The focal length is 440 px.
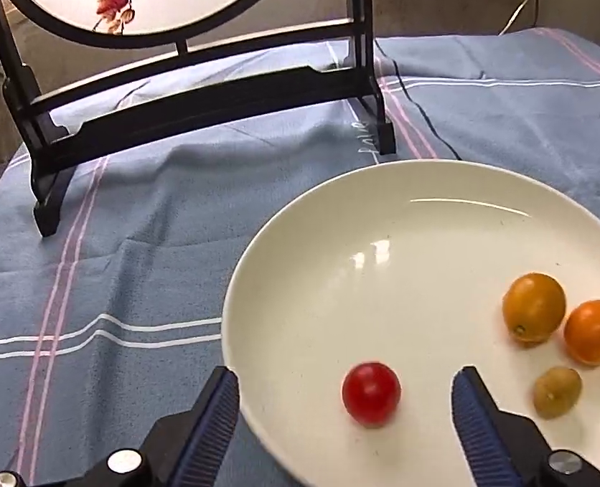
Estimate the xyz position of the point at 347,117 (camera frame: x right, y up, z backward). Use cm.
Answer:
(4.9, 13.4, -45.4)

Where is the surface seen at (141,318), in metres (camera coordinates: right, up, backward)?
(-0.109, -0.050, -0.285)

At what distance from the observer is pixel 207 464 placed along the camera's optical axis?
0.088 m

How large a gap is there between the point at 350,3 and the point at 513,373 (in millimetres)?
348

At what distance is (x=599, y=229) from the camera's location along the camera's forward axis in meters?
0.248

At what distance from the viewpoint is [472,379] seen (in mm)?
103

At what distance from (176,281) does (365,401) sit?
0.565 feet

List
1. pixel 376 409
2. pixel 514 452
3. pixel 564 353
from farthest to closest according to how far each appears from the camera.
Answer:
pixel 564 353 > pixel 376 409 > pixel 514 452

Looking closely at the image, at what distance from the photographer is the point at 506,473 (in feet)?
0.233

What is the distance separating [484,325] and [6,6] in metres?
0.469

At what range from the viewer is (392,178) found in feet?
1.032

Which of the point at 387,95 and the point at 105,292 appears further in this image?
the point at 387,95

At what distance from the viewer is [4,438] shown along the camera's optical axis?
0.731 feet

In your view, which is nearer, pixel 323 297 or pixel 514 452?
pixel 514 452

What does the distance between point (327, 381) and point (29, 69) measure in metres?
0.415

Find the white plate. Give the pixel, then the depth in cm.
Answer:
(422, 218), 30.7 cm

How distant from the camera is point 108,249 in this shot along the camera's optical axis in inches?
13.51

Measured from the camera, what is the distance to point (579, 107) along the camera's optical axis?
432 mm
